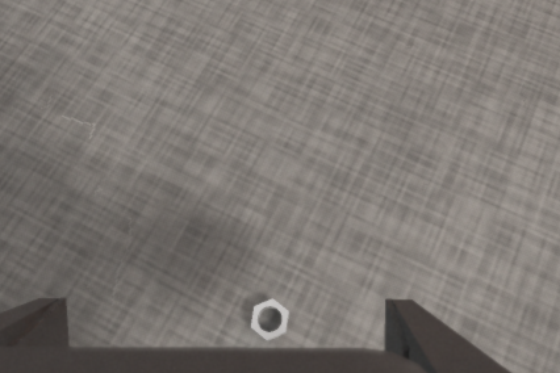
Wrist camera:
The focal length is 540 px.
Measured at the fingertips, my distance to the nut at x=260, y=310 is 5 cm.
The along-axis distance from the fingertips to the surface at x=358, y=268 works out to 5 cm.
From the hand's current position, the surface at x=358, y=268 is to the right.
